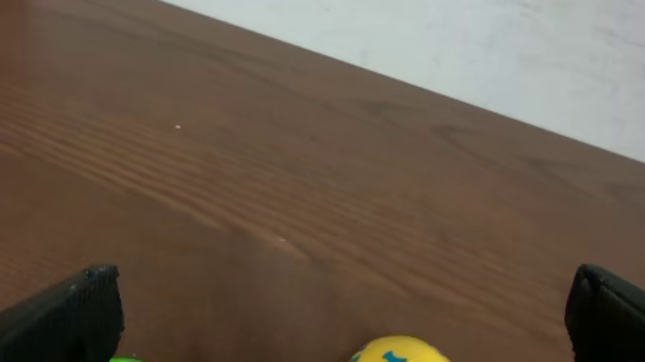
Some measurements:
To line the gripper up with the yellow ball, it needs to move three centimetres to the right.
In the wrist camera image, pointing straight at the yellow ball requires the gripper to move down.
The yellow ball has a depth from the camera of twenty centimetres.
